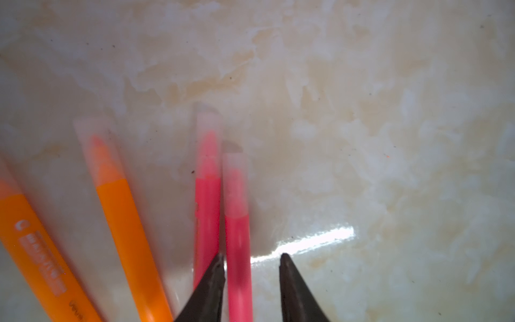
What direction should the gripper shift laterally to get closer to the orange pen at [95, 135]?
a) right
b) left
b
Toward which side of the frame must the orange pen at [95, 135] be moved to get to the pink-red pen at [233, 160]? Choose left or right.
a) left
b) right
b
